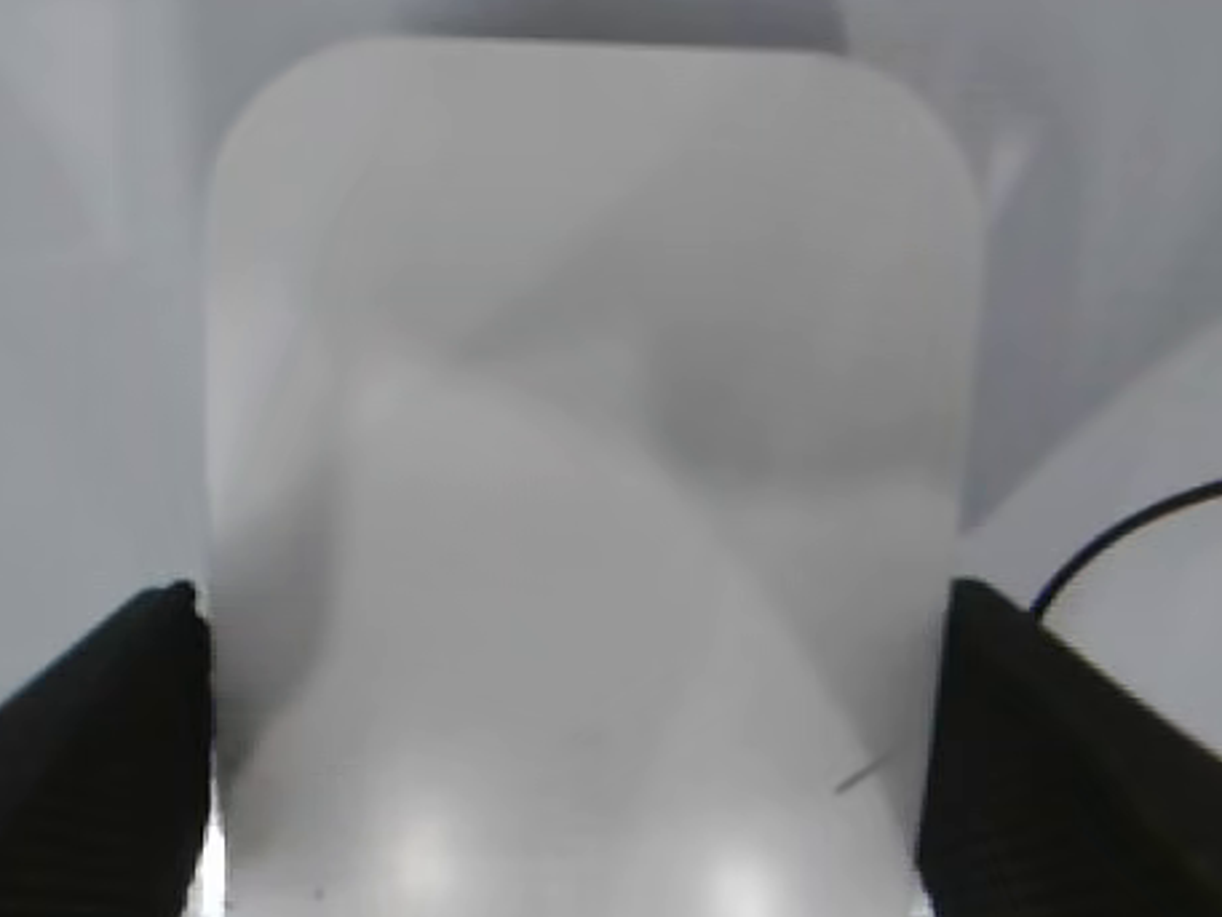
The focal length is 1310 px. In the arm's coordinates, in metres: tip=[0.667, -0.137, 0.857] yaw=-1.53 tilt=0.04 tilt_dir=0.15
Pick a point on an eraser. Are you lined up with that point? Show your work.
Eraser: pixel (586, 552)
Going straight down, the gripper lands at: (552, 667)
Gap right in the image ≈ 0.003 m
Gap up in the image ≈ 0.014 m
Image right, in the arm's axes = (cos(yaw), sin(yaw)) = (cos(-1.53), sin(-1.53)) = (0.041, -0.999)
Image up, in the arm's axes = (-sin(yaw), cos(yaw)) = (0.999, 0.041)
Move = gap right × image right + gap up × image up = 0.003 × (0.041, -0.999) + 0.014 × (0.999, 0.041) = (0.014, -0.002) m
Target = tip + move = (0.667, -0.137) + (0.014, -0.002) = (0.681, -0.139) m
Distance to move = √(0.014² + (-0.002)²) = 0.014 m
Lined up (within 0.02 m)? 0.014 < 0.02, so yes
